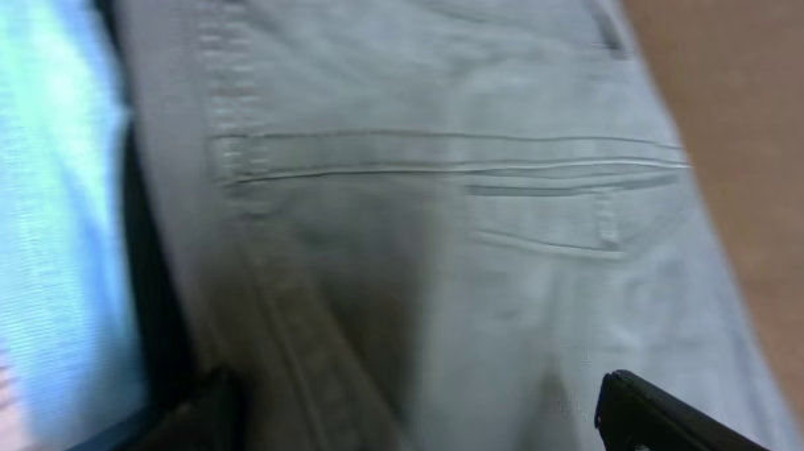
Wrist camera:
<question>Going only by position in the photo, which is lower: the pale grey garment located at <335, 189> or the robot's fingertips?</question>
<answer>the robot's fingertips</answer>
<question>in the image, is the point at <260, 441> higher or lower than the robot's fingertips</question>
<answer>lower</answer>
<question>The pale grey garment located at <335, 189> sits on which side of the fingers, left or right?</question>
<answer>left</answer>
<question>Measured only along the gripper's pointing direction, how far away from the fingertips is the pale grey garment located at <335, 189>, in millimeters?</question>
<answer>34 mm</answer>
